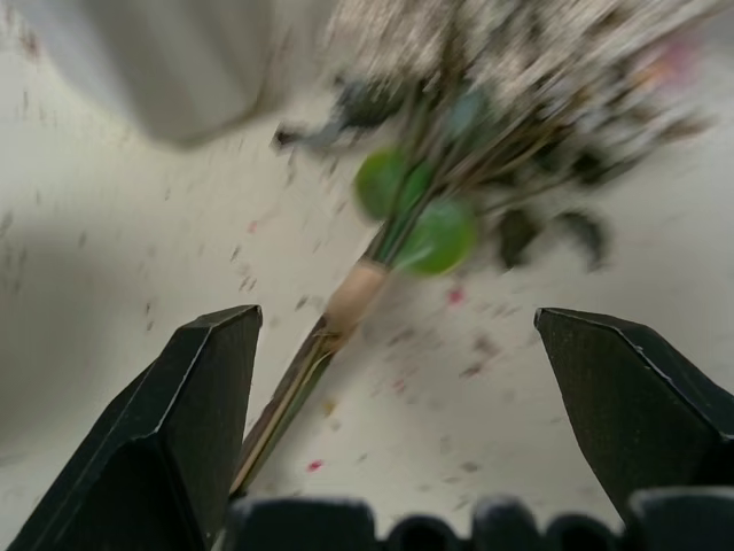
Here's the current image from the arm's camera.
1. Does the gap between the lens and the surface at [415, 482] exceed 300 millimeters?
No
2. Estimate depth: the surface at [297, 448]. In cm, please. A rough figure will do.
About 16 centimeters from the camera.
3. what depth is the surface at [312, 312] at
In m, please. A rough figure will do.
The camera is 0.17 meters from the surface at [312, 312].
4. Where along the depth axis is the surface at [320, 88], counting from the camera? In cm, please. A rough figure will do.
Looks like 18 centimeters.
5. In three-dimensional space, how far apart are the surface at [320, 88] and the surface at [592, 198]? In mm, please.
Just about 119 millimeters.
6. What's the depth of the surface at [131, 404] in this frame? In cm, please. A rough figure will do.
Somewhere near 6 centimeters.
